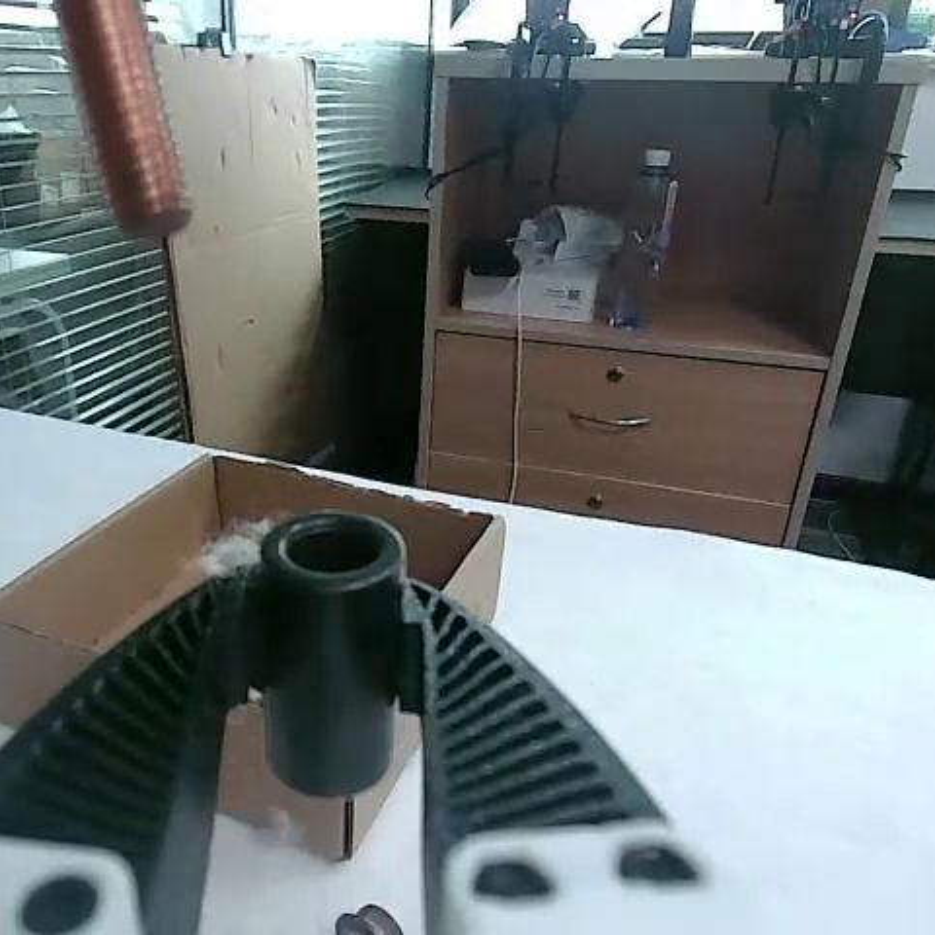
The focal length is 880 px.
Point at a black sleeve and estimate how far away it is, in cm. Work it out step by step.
Location: (336, 673)
Opposite edges: (317, 795), (336, 513)
Size in pixels = sqrt((336 - 317)^2 + (795 - 513)^2) = 283 px
Physical size ≈ 4.4 cm
Depth = focal length * physical size / size in pixels = 880 * 4.4 / 283 = 13.7 cm
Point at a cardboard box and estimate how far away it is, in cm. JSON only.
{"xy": [90, 606], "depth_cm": 36.0}
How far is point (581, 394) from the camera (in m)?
1.66
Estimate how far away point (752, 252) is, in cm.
171.8
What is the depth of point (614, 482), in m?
1.70
